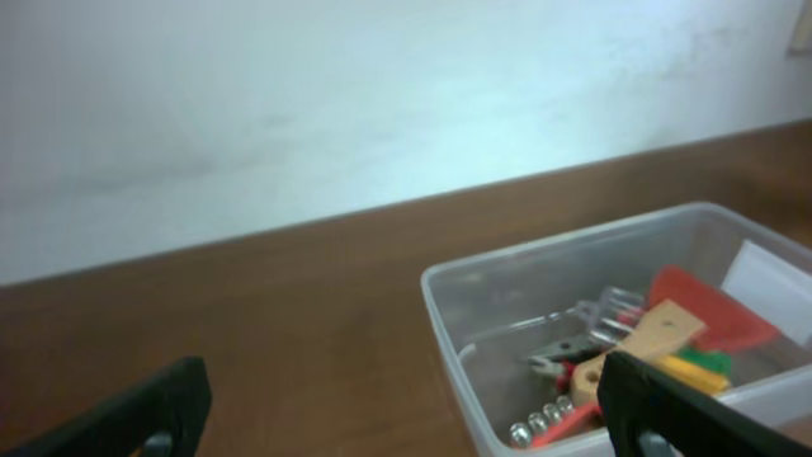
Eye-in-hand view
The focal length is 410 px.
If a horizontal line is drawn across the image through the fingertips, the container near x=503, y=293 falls above it.
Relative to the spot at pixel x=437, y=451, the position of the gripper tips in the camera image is higher.
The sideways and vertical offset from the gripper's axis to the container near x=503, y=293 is 0.095m to the right and 0.165m down.
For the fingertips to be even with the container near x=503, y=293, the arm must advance 0.268m.
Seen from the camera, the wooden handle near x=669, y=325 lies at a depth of 0.346m.
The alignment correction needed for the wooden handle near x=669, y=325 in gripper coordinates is 0.222m to the right and 0.153m down.
